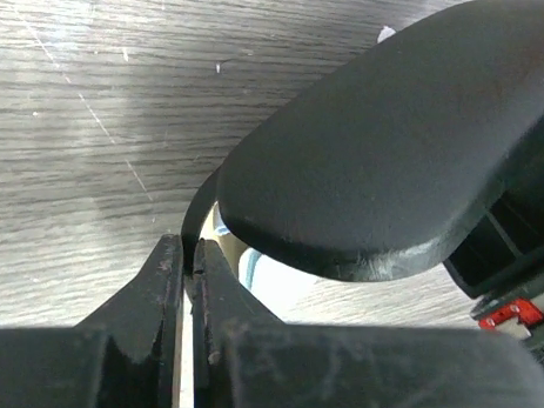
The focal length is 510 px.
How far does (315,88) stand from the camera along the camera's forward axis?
0.466ft

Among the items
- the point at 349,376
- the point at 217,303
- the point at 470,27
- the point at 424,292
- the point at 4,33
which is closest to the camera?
the point at 349,376

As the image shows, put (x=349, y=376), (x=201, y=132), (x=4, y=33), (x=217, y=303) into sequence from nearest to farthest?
(x=349, y=376) < (x=217, y=303) < (x=4, y=33) < (x=201, y=132)

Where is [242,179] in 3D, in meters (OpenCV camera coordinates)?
(-0.007, -0.005, 0.112)

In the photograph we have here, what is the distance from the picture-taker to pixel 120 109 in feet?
0.513

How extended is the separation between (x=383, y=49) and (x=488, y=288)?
0.088 metres

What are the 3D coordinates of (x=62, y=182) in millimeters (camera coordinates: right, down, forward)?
(-66, -7, 153)

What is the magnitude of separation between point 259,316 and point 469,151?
0.058 meters

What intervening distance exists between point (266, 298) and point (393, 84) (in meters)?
0.117

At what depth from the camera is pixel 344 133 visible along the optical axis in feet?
0.396

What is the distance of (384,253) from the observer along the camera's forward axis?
0.312 feet

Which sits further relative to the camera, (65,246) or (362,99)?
(65,246)

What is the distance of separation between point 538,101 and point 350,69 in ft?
0.150

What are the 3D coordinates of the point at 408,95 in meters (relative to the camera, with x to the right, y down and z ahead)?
(0.033, -0.027, 0.130)

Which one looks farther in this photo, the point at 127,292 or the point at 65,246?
the point at 65,246

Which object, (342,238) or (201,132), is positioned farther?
(201,132)

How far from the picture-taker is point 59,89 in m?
0.142

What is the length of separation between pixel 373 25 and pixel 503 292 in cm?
11.2

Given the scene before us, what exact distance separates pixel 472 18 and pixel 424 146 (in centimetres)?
6.9

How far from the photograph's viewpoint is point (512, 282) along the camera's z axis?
172 millimetres

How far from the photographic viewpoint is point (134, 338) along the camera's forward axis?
0.077m

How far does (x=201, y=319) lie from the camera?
0.088 metres

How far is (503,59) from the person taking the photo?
139 mm
